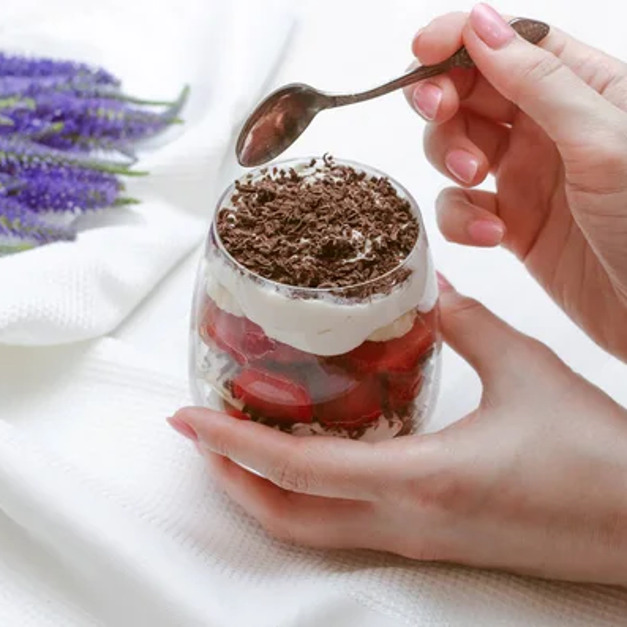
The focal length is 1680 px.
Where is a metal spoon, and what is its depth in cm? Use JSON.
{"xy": [308, 103], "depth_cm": 62.5}
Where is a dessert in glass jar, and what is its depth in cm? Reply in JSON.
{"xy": [316, 305], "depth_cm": 56.8}
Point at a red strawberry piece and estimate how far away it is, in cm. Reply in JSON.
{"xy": [395, 349], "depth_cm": 59.3}
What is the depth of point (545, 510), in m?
0.59
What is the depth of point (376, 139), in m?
0.80
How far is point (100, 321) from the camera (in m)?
0.68
